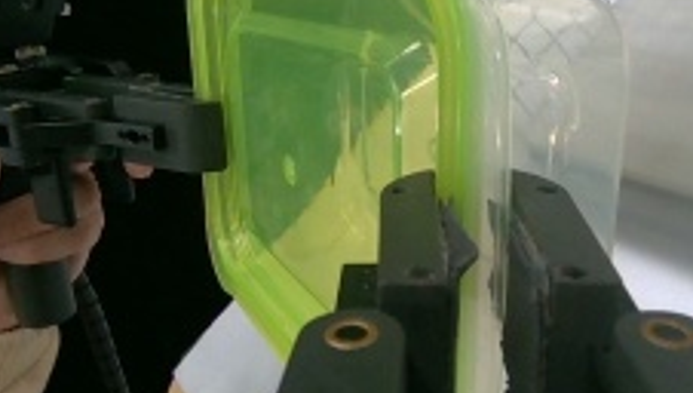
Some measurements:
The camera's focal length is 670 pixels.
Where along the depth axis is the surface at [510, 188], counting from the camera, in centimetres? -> 9.9 centimetres.
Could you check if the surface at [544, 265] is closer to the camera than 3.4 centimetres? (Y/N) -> N.
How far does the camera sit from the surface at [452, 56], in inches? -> 3.8 inches.
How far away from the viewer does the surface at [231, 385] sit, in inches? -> 20.7 inches.
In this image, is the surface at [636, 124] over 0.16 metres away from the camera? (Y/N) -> Y.
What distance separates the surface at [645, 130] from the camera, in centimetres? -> 37.1 centimetres.
